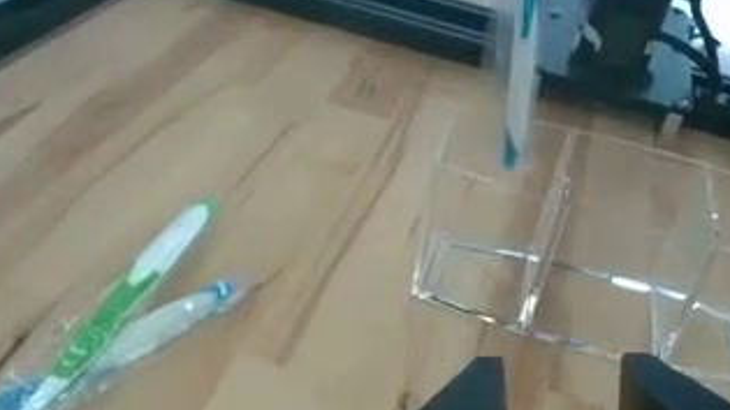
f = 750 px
Operator: Is the point at (x=45, y=75) nearer the camera than the point at (x=650, y=330), or is it the reverse?
(A) the point at (x=650, y=330) (B) the point at (x=45, y=75)
Robot: (A)
Operator: Is the point at (x=351, y=1) nearer the camera than the point at (x=580, y=221), or is it the reverse?
(A) the point at (x=580, y=221) (B) the point at (x=351, y=1)
Robot: (A)
Operator: How far off is the point at (x=436, y=223) from whoever took this picture?
(A) 23.0 cm (B) 7.1 cm (C) 41.3 cm (D) 12.8 cm
Robot: (C)
Operator: What's the depth of the point at (x=601, y=281) in this frame?
(A) 19.6 cm (B) 5.1 cm (C) 10.0 cm (D) 38.6 cm
Robot: (D)
Operator: Estimate depth: the point at (x=260, y=232).
(A) 39.1 cm (B) 12.7 cm (C) 18.5 cm (D) 26.9 cm
Robot: (A)
Operator: Between the point at (x=601, y=281) and the point at (x=436, y=223), how far is it?
(A) 5.0 cm (B) 9.5 cm
Robot: (B)
Operator: Distance from the point at (x=650, y=330) to the point at (x=351, y=1)?
(A) 35.1 cm (B) 55.1 cm (C) 22.4 cm (D) 14.3 cm
Robot: (A)
Operator: Find the real distance, not the image one, between the point at (x=45, y=75) and the point at (x=580, y=221).
(A) 21.6 cm (B) 49.9 cm (C) 32.8 cm (D) 76.0 cm
Robot: (C)
